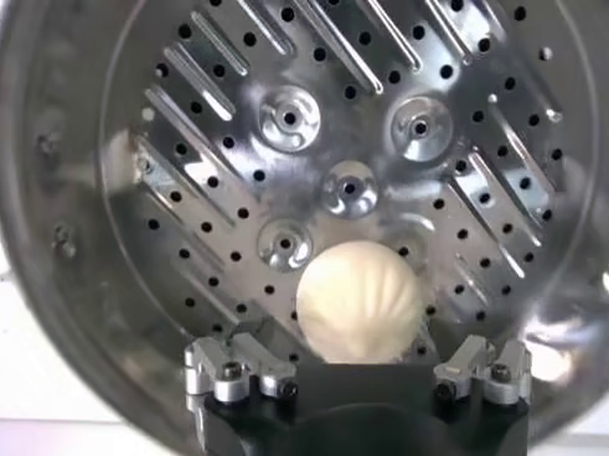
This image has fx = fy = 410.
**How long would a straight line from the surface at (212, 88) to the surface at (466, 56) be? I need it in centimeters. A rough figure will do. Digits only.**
13

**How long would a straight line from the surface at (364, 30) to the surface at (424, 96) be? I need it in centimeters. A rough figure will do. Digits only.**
5

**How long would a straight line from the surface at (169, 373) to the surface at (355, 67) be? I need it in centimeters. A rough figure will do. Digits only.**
19

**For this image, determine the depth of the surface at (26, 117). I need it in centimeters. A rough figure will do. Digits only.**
17

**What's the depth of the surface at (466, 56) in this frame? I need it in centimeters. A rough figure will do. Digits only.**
21

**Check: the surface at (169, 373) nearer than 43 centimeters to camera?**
Yes

